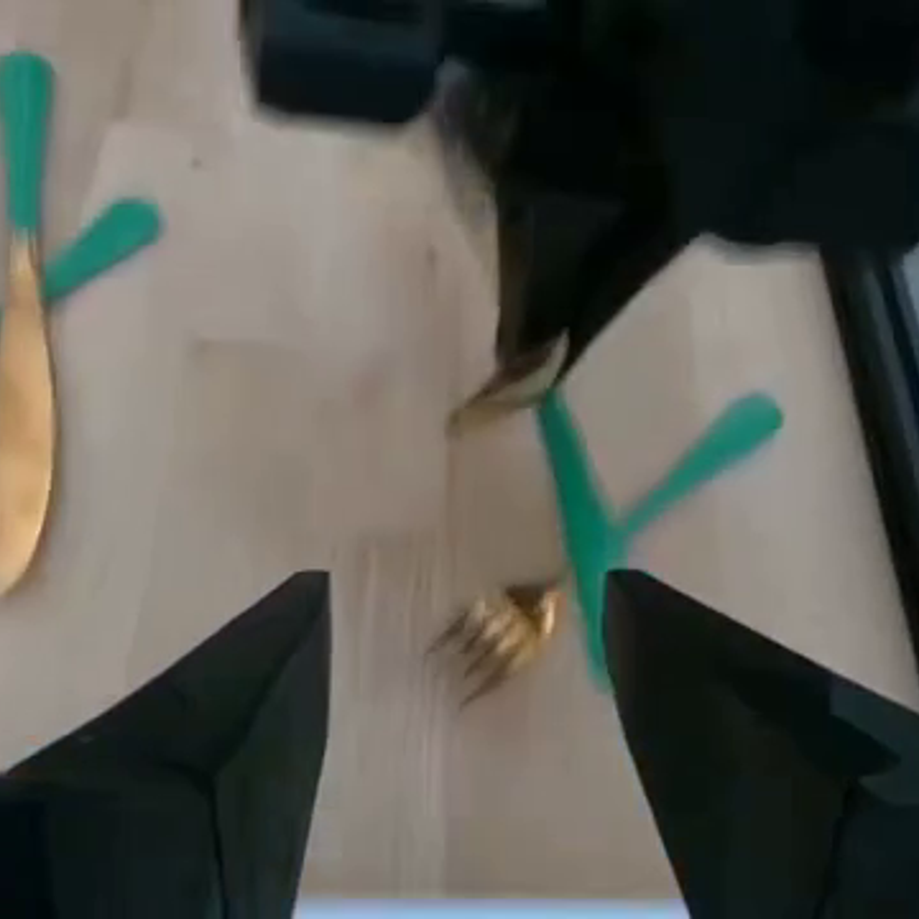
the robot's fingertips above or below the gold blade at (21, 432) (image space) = Below.
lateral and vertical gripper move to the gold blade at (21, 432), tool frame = Left by 13 cm, then down by 3 cm.
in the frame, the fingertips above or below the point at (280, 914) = Above.
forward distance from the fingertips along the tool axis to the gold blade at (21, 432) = 15 cm.
